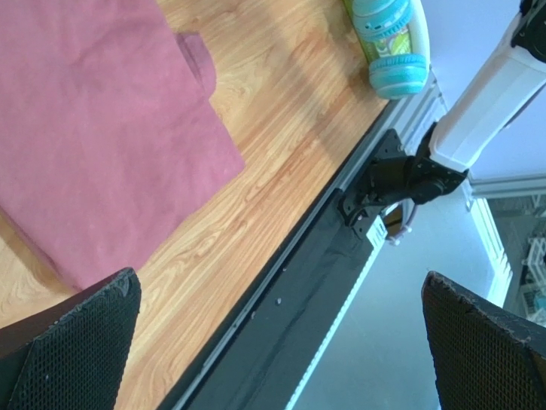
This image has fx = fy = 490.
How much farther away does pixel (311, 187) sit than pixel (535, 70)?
18.7 cm.
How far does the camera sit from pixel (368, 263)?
71.7 cm.
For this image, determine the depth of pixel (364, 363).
69.2 cm.
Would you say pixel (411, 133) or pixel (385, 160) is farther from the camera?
Pixel (411, 133).
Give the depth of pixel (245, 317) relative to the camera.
54.3 cm.
